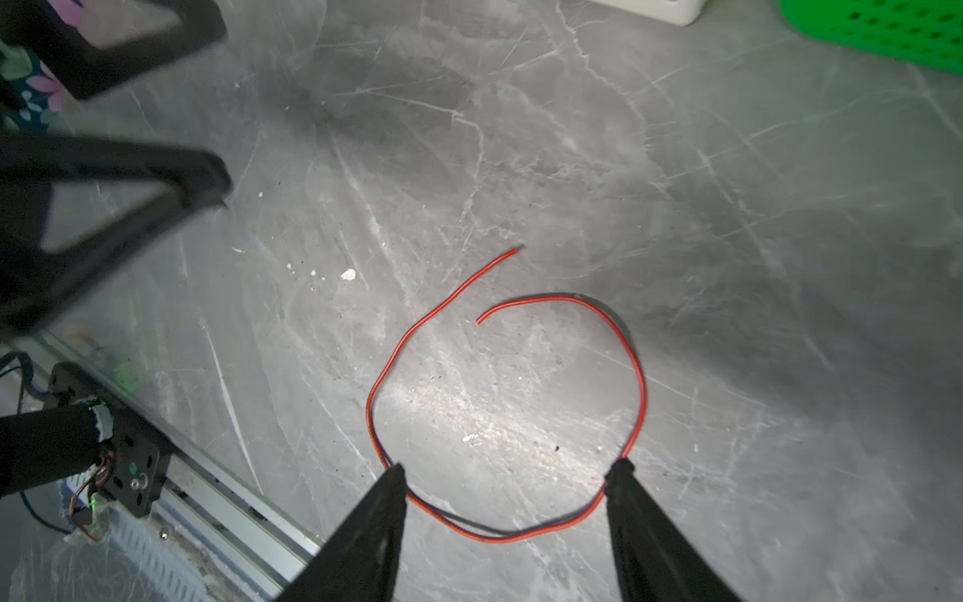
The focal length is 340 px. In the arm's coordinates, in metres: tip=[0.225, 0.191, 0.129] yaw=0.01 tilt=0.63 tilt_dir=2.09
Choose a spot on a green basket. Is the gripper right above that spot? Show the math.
Green basket: at (891, 32)
Spot straight below the gripper: (562, 396)
Error right in the picture: about 0.148 m
Error up in the picture: about 0.164 m
Picture right, in the arm's axes = (cos(yaw), sin(yaw)) = (cos(0.01), sin(0.01)) = (1.000, 0.010)
Picture up, in the arm's axes = (-sin(yaw), cos(yaw)) = (-0.010, 1.000)
Move = error right * picture right + error up * picture up = 0.148 * (1.000, 0.010) + 0.164 * (-0.010, 1.000) = (0.146, 0.165) m
New position = tip + move = (0.225, 0.191) + (0.146, 0.165) = (0.371, 0.356) m
Length of the move = sqrt(0.146^2 + 0.165^2) = 0.220 m
Lined up (within 0.02 m)? 0.220 >= 0.02, so no
